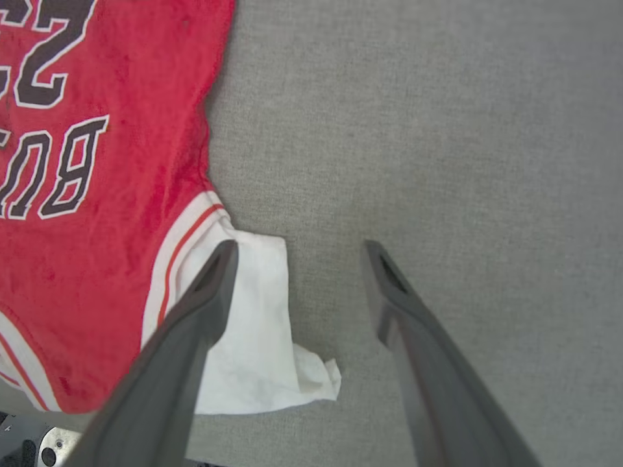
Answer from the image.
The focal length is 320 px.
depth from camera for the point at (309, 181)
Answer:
~0.192 metres
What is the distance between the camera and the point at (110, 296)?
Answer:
~0.189 metres
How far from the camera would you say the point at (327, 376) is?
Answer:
~0.188 metres
